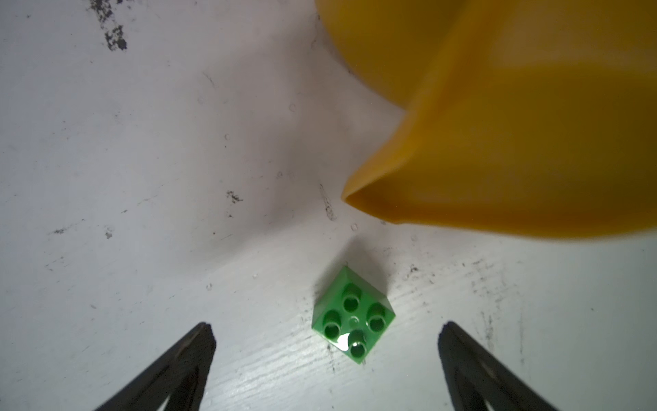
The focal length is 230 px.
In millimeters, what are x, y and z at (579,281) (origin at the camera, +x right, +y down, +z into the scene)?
(149, 43, 136)

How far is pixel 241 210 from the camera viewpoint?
0.134 m

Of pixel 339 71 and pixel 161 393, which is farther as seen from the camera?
pixel 339 71

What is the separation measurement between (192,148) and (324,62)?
0.087 m

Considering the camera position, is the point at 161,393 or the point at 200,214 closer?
the point at 161,393

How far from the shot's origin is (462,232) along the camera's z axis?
0.134 meters

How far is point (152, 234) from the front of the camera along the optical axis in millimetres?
135

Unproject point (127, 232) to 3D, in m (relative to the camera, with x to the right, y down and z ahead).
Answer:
(-0.117, 0.016, 0.135)

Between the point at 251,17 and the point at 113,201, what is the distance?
0.412ft

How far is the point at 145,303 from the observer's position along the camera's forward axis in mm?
138

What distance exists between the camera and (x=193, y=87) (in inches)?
5.08

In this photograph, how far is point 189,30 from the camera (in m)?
0.127

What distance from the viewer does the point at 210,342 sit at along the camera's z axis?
9.5 centimetres

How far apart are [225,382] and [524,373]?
0.183m

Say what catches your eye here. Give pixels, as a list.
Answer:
- yellow vessel (515, 124)

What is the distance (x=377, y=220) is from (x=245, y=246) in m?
0.079

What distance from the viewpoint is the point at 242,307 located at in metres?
0.138

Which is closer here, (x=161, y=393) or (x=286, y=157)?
(x=161, y=393)
